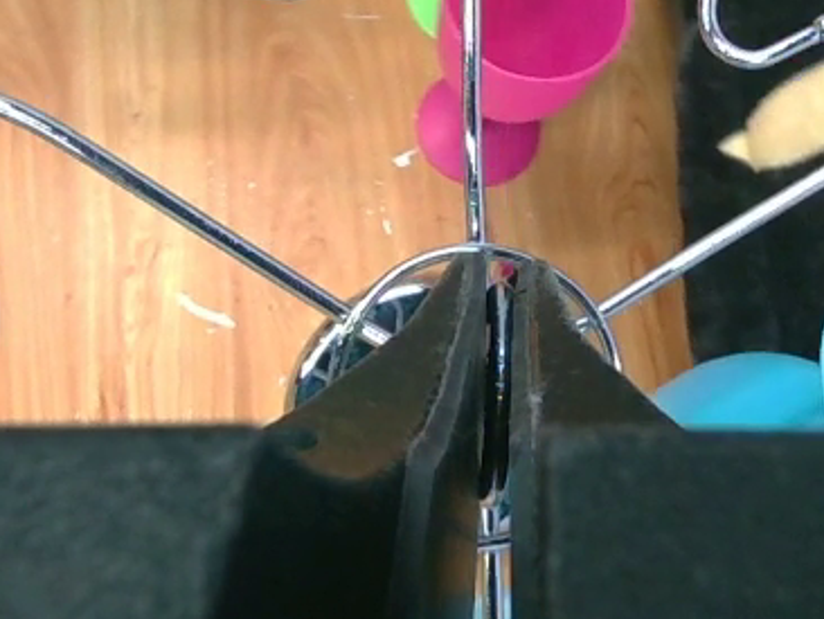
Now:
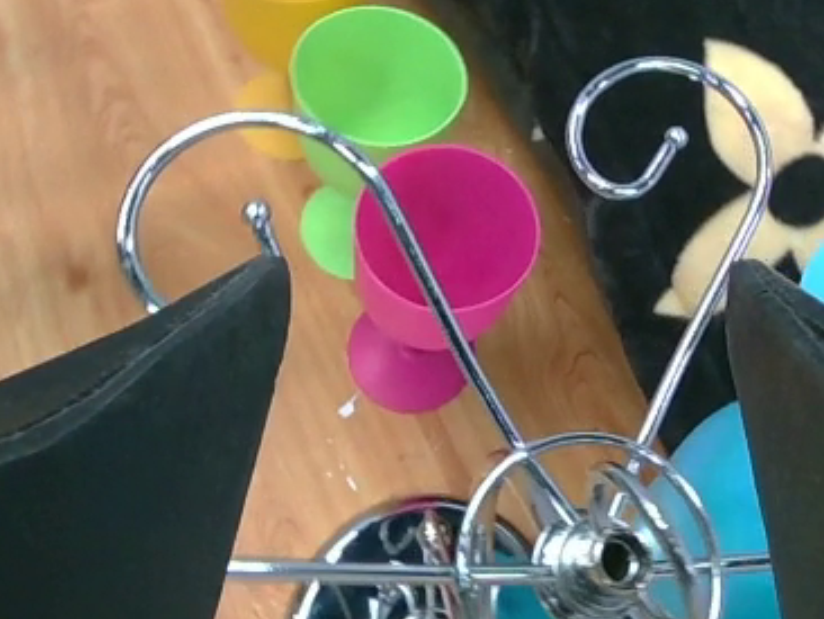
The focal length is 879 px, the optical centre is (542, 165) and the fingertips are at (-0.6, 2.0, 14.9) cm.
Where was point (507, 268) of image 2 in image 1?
[585, 55]
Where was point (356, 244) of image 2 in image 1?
out of view
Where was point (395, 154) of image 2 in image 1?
out of view
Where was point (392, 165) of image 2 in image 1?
out of view
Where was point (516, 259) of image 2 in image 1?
[597, 48]
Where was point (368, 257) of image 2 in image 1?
[452, 5]
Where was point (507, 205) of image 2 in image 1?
out of view
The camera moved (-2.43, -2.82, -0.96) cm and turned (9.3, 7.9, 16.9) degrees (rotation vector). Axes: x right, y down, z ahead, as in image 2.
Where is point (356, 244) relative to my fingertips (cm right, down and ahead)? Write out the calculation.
Same point in image 1: out of view, so can't triangulate
Depth by eye ~ 37.7 cm
Right of the camera = (x - centre x) * depth / focal length = (356 - 542) * 37.7 / 879 = -8.0 cm
Down from the camera = (y - centre y) * depth / focal length = (244 - 165) * 37.7 / 879 = 3.4 cm
From the fingertips = (right, down, depth) - fingertips = (-8.0, 3.4, 37.7) - (-0.6, 2.0, 14.9) = (-7.4, 1.4, 22.8) cm
If I closed now, would that point be between the fingertips? no
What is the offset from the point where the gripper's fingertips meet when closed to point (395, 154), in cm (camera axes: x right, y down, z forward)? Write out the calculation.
Same point in image 1: out of view, so can't triangulate
Depth by eye ~ 40.8 cm
Right of the camera = (x - centre x) * depth / focal length = (395 - 542) * 40.8 / 879 = -6.8 cm
Down from the camera = (y - centre y) * depth / focal length = (154 - 165) * 40.8 / 879 = -0.5 cm
From the fingertips = (right, down, depth) - fingertips = (-6.8, -0.5, 40.8) - (-0.6, 2.0, 14.9) = (-6.2, -2.5, 25.9) cm
If I closed now, would that point be between the fingertips? no
